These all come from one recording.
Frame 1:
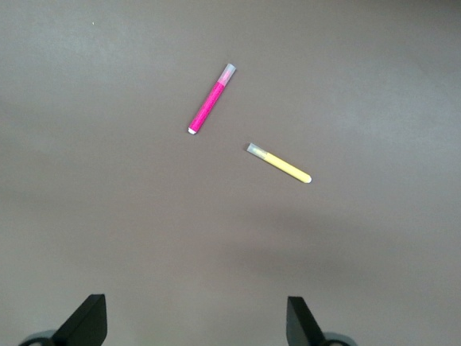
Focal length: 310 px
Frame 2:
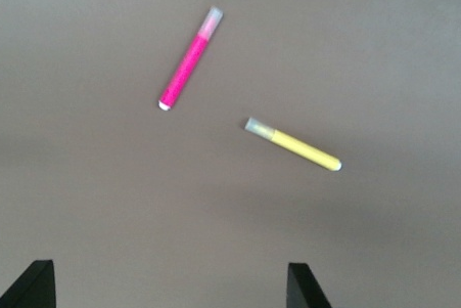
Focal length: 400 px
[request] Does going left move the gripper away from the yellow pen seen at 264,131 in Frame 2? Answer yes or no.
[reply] Yes.
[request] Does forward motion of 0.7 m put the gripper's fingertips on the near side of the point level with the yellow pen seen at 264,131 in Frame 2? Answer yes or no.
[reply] No.
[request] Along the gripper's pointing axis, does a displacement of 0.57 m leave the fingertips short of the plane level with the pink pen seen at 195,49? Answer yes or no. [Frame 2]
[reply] No.
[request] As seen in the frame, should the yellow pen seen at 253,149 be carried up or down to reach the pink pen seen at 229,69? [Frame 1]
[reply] Up.
